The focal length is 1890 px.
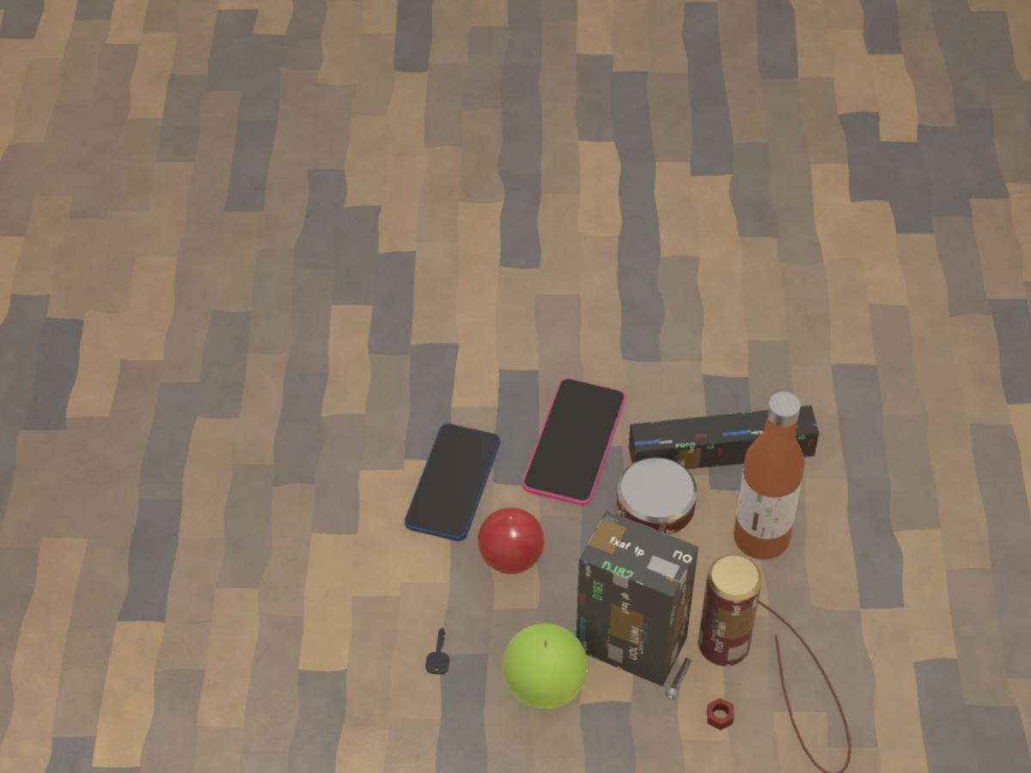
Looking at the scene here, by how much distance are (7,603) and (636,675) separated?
65.8 cm

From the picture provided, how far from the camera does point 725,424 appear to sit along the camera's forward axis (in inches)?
80.89

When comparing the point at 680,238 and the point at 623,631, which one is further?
the point at 680,238

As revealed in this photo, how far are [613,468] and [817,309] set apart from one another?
335mm

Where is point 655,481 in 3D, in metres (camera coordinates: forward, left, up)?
(2.020, -0.149, -0.101)

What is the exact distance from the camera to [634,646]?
6.140 feet

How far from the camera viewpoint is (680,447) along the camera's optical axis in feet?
6.68

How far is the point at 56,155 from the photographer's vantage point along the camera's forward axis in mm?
2377

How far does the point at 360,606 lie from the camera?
1966 millimetres

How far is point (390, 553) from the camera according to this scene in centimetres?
200.7

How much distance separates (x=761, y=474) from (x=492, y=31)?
885mm

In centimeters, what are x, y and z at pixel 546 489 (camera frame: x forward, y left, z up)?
(204.7, -3.3, -11.1)

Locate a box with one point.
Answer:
(712, 438)

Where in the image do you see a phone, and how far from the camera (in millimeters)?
(452,482), 2054 millimeters

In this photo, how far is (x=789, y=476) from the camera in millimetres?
1888

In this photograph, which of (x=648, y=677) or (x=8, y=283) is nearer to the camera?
(x=648, y=677)

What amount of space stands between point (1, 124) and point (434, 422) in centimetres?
74.1

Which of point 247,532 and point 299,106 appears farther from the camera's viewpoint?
point 299,106

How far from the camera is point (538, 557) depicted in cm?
196.5
